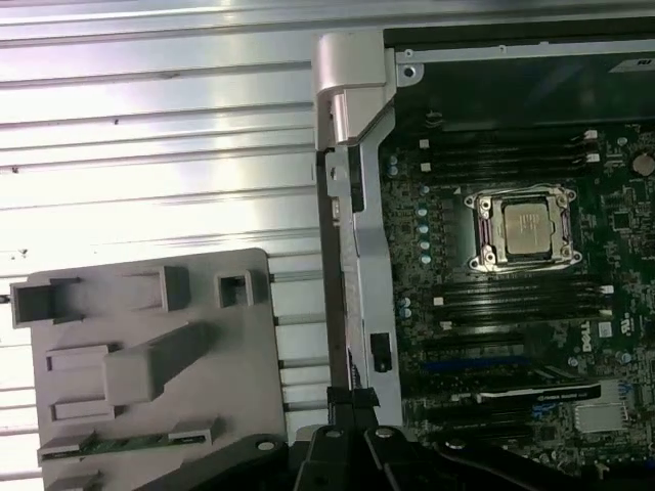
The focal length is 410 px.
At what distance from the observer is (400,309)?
0.355 m

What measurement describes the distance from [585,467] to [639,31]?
13.69 inches

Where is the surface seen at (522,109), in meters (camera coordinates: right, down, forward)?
(0.160, -0.115, 0.328)

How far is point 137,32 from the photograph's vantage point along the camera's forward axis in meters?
0.378

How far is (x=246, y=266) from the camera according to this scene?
0.367 m

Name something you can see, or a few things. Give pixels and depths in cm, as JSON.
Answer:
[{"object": "motherboard", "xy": [512, 338], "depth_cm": 35.8}, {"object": "thin green strip", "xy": [118, 443], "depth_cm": 34.8}, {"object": "square processor", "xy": [527, 226], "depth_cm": 35.5}]

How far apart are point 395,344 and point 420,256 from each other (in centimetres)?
16.5

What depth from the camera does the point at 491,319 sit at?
35.7 cm

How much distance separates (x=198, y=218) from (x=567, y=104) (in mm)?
328

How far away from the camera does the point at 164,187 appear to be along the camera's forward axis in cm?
37.5

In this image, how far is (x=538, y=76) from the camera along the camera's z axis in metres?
0.250

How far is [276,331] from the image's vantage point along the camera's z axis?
1.218 ft

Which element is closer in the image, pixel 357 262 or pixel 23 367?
pixel 357 262

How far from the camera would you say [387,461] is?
99mm

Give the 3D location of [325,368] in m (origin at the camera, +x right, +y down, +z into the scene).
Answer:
(-0.001, 0.109, 0.372)

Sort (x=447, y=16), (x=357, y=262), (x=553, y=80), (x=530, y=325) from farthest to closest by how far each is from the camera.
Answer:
(x=447, y=16) > (x=530, y=325) > (x=553, y=80) > (x=357, y=262)

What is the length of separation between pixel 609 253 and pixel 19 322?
0.509 meters

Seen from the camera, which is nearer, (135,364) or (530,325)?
(135,364)
